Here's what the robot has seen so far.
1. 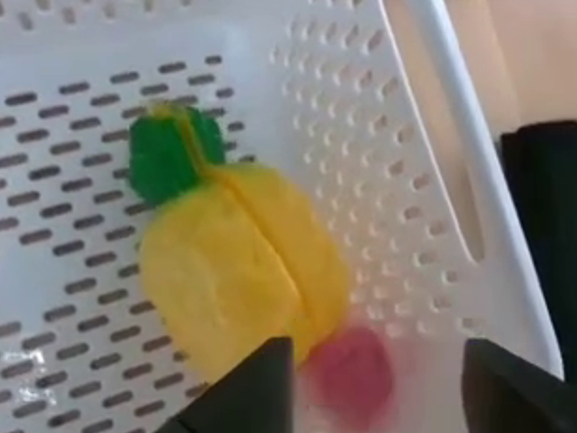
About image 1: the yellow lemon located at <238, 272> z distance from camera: 15.9 cm
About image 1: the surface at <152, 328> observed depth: 17.8 cm
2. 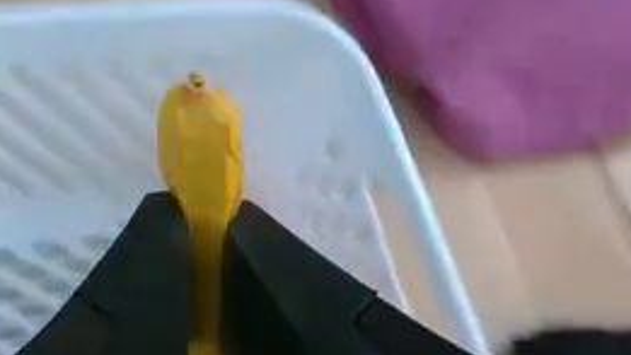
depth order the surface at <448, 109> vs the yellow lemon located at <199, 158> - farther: the surface at <448, 109>
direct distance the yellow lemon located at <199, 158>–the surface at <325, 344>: 4.0 cm
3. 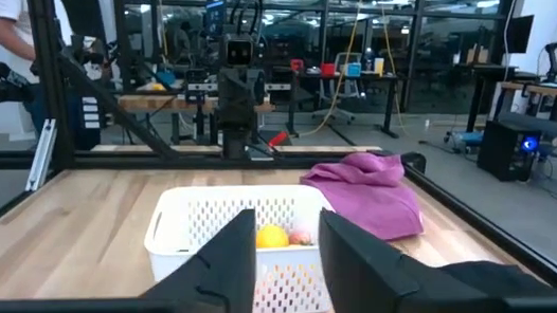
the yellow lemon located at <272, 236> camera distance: 39.5 cm
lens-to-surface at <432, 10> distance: 405.6 cm
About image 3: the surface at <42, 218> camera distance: 50.3 cm
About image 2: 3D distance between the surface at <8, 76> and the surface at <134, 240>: 9.9 cm
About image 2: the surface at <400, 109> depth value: 29.2 cm
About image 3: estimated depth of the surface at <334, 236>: 9.5 cm
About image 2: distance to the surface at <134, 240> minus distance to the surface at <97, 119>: -10.6 cm
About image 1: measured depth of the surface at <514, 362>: 9.2 cm
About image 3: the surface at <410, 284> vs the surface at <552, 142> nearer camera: the surface at <410, 284>
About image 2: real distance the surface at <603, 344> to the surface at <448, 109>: 8.4 cm
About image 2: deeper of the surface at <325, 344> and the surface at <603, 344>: the surface at <603, 344>
